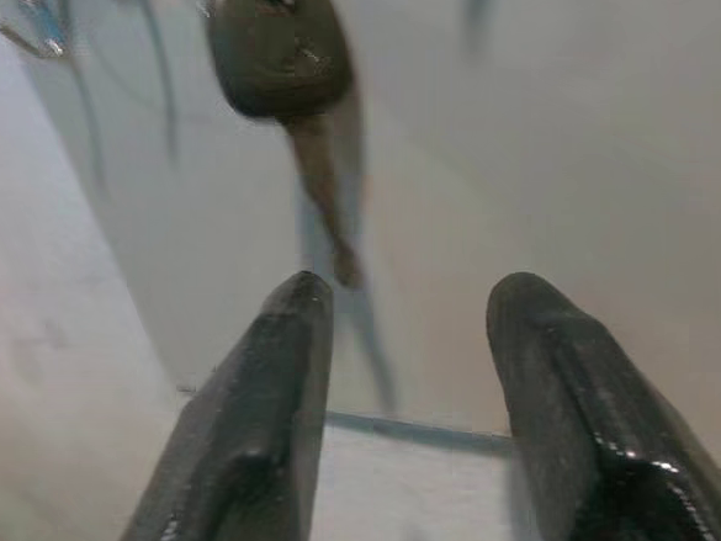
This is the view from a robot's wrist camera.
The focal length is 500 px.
Tell me the distance between the camera and the key near <282, 52>. Say it as you would aloud.
Answer: Twelve centimetres
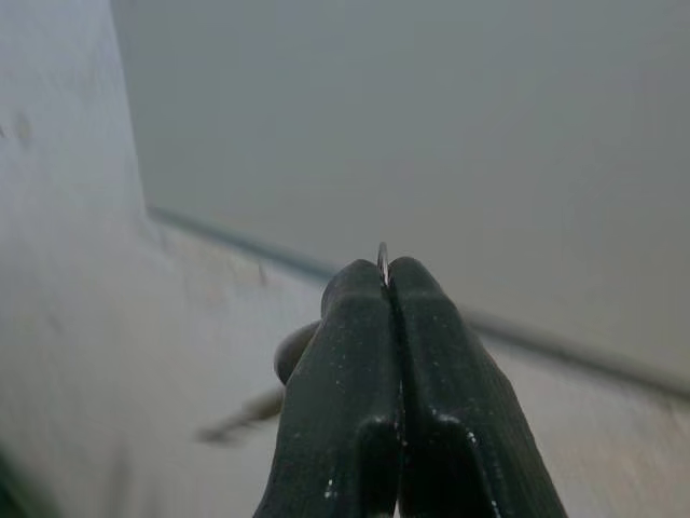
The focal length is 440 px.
Tell me the distance between the camera and the surface at <80, 117>. Say it as you would aloud.
Answer: Twenty-four centimetres
